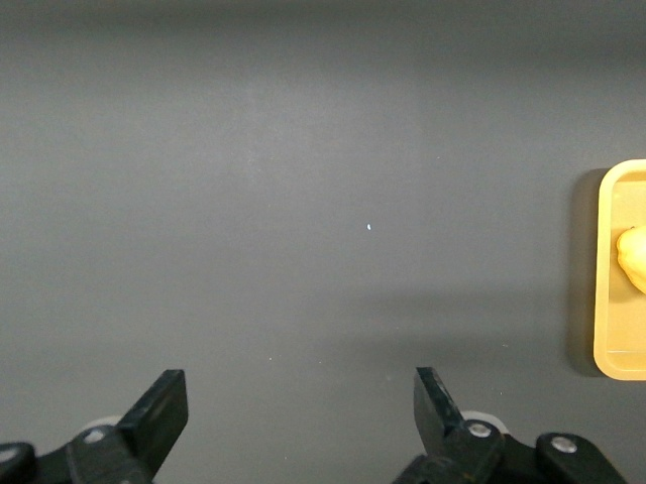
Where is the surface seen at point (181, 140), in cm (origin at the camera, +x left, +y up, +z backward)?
(18.6, 13.6, -50.1)

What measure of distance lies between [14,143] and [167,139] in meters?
0.209

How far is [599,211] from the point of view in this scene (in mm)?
452

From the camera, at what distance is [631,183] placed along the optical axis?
467 millimetres

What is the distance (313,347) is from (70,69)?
48.0 cm

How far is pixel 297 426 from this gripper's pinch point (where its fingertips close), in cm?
40.9

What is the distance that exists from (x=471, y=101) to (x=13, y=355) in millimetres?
704

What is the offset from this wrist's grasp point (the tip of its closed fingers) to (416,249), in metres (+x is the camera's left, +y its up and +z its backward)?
(-0.124, 0.058, -0.331)

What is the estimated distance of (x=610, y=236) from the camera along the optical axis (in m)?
0.475

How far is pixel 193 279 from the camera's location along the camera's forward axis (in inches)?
20.41

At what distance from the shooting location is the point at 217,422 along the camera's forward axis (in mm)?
537

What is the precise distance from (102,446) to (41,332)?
1.834 ft

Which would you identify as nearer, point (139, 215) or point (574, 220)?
point (574, 220)

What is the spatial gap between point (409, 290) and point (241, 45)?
37.4cm

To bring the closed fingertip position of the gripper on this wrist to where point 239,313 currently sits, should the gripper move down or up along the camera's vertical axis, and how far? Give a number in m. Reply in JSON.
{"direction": "down", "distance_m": 0.026}

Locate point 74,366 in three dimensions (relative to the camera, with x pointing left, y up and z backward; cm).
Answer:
(35.3, -16.8, -54.2)

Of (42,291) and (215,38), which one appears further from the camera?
(42,291)

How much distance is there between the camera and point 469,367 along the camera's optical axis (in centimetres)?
50.6

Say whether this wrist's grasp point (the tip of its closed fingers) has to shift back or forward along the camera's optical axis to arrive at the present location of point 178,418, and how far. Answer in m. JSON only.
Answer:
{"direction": "back", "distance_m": 0.021}

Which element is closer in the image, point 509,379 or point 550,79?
point 550,79

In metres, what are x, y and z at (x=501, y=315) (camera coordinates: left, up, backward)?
(-0.223, -0.088, -0.497)

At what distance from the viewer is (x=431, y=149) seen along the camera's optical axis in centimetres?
48.2

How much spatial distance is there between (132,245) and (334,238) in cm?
26.9

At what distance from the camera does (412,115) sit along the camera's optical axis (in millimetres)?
480

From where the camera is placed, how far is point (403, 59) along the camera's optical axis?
47.4cm
